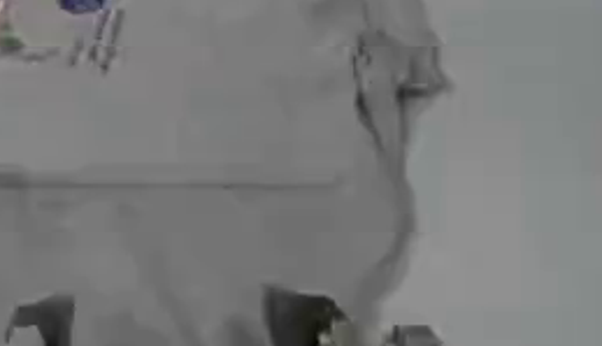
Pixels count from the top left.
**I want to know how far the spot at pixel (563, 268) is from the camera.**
288 millimetres.

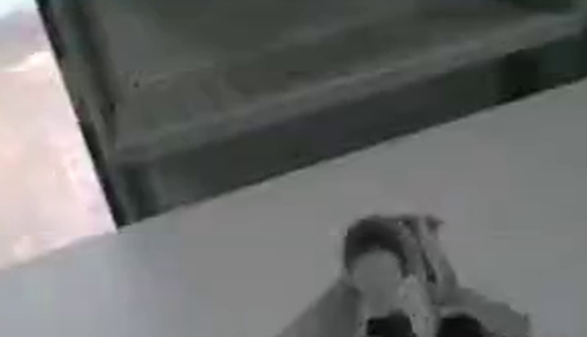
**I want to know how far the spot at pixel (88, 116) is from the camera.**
996 millimetres.

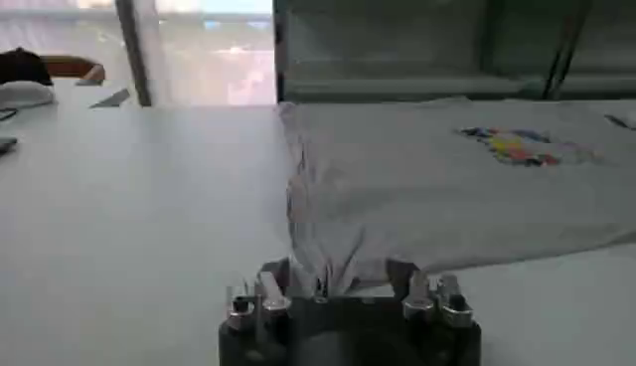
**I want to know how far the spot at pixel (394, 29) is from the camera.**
1445 millimetres.

